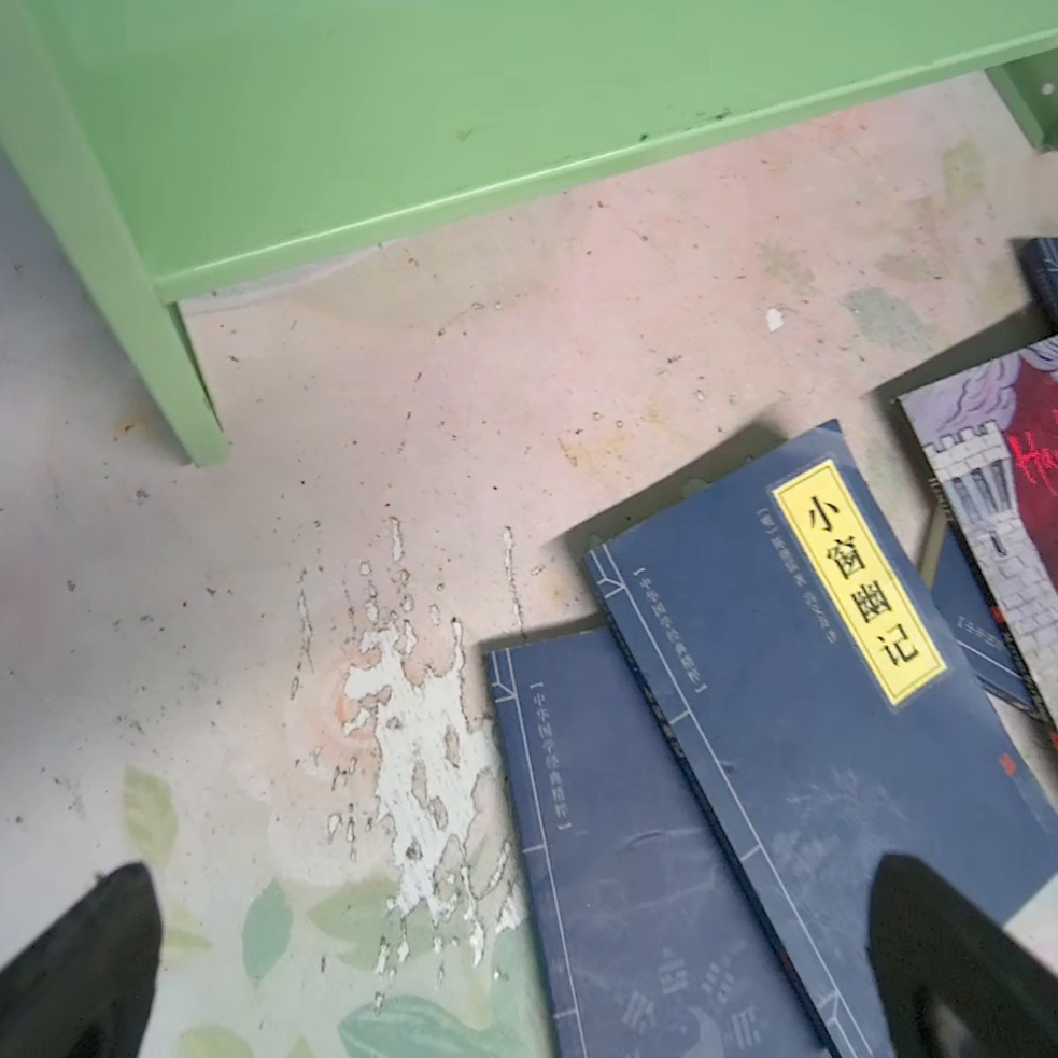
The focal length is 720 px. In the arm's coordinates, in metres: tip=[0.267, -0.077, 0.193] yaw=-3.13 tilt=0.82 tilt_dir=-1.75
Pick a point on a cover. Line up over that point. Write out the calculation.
Cover: at (663, 970)
Going straight down, the gripper lands at: (400, 800)
Error right in the picture ≈ 0.091 m
Error up in the picture ≈ -0.051 m
Picture right, in the arm's axes = (cos(yaw), sin(yaw)) = (cos(-3.13), sin(-3.13)) = (-1.000, -0.012)
Picture up, in the arm's axes = (-sin(yaw), cos(yaw)) = (0.012, -1.000)
Move = error right · picture right + error up · picture up = 0.091 · (-1.000, -0.012) + (-0.051) · (0.012, -1.000) = (-0.092, 0.050) m
Goal = tip + move = (0.267, -0.077) + (-0.092, 0.050) = (0.175, -0.027) m
Distance to move = √((-0.092)² + 0.050²) = 0.105 m
Lined up before moving (within 0.02 m)? 0.105 ≥ 0.02, so no
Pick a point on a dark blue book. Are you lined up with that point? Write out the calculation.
Dark blue book: at (850, 755)
Going straight down, the gripper lands at: (400, 800)
Error right in the picture ≈ 0.170 m
Error up in the picture ≈ 0.013 m
Picture right, in the arm's axes = (cos(yaw), sin(yaw)) = (cos(-3.13), sin(-3.13)) = (-1.000, -0.012)
Picture up, in the arm's axes = (-sin(yaw), cos(yaw)) = (0.012, -1.000)
Move = error right · picture right + error up · picture up = 0.170 · (-1.000, -0.012) + 0.013 · (0.012, -1.000) = (-0.170, -0.015) m
Goal = tip + move = (0.267, -0.077) + (-0.170, -0.015) = (0.097, -0.092) m
Distance to move = √((-0.170)² + (-0.015)²) = 0.171 m
Lined up (within 0.02 m)? 0.171 ≥ 0.02, so no
